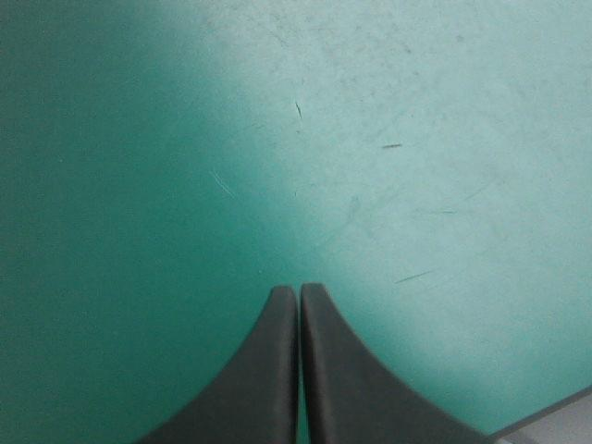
how far away is the teal-green cover at column 140, row 139 from the camera in this shot
Answer: about 236 millimeters
I'd like to know the distance between the spot at pixel column 204, row 116 and the teal-green cover at column 140, row 139.
Answer: about 36 millimeters
what is distance of the spot at pixel column 113, row 380 to the camera
Answer: about 209 millimeters
Does the spot at pixel column 517, row 233 lie beyond 370 millimeters of the camera? Write 1 for yes and 0 for no.
Answer: 0
Please compute the straight-line distance between the spot at pixel column 40, row 132 and the spot at pixel column 113, row 380.
Answer: about 134 millimeters
Using depth, how far is the spot at pixel column 472, row 45 from the spot at pixel column 30, row 345?
Answer: about 256 millimeters
The spot at pixel column 253, row 332 further away than the spot at pixel column 204, row 116? Write 1 for yes and 0 for no.
Answer: 0
